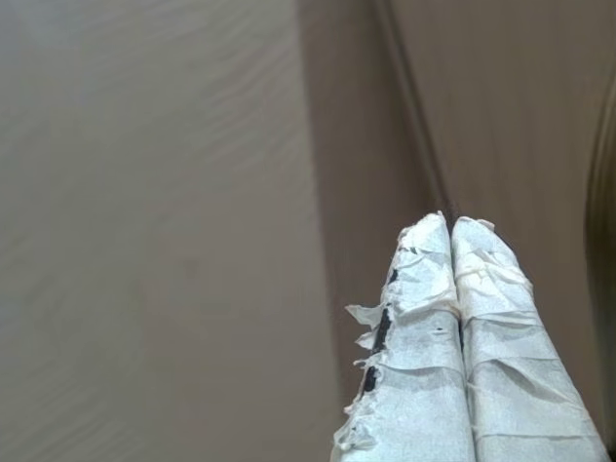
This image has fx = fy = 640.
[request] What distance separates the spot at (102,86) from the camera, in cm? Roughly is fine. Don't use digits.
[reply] fifty-two centimetres
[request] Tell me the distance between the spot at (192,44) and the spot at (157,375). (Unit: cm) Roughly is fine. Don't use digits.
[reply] twenty-nine centimetres
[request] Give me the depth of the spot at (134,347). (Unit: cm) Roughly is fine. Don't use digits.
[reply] fifty-seven centimetres
